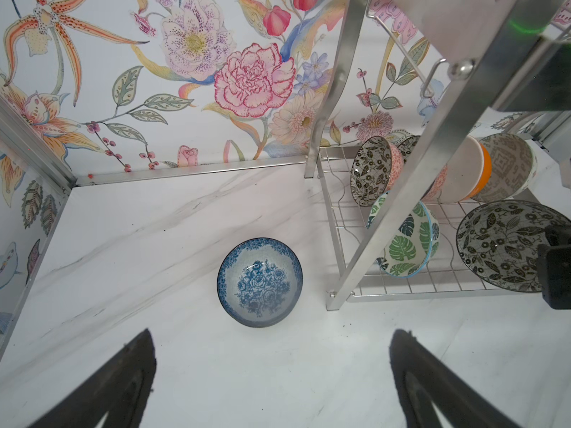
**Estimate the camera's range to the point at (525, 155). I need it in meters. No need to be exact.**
0.41 meters

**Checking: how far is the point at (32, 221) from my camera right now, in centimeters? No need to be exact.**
45 centimeters

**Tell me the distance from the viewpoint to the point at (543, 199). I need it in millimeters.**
534 millimeters

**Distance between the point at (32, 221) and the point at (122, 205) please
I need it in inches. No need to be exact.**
7 inches

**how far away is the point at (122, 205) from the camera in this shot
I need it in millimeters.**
469 millimeters

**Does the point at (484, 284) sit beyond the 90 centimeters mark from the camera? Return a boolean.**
False

